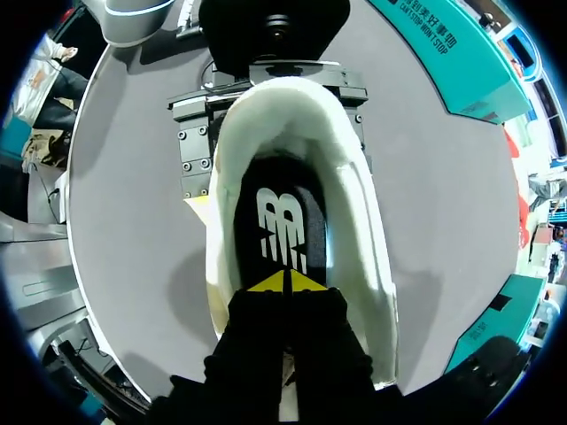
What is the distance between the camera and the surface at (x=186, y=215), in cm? 15.4
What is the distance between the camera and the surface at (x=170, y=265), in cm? 15.0
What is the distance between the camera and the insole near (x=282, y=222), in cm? 11.9
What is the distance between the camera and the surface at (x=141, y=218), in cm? 15.1
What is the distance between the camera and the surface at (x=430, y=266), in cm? 16.5
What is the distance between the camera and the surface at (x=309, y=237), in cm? 12.0
